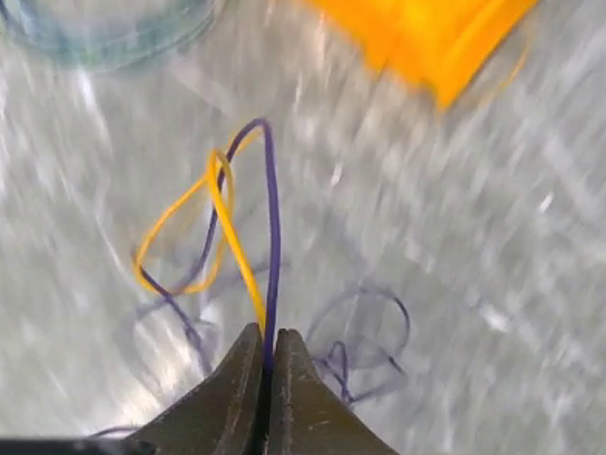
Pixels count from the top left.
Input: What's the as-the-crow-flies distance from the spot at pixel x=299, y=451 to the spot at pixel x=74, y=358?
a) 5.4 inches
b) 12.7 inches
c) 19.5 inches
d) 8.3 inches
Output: b) 12.7 inches
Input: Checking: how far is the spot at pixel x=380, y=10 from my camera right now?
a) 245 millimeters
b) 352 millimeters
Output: b) 352 millimeters
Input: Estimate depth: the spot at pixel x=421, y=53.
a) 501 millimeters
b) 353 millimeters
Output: b) 353 millimeters
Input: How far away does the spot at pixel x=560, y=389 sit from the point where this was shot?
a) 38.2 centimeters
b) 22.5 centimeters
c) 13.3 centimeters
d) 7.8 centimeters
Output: a) 38.2 centimeters
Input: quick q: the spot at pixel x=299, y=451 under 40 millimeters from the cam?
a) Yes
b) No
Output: b) No
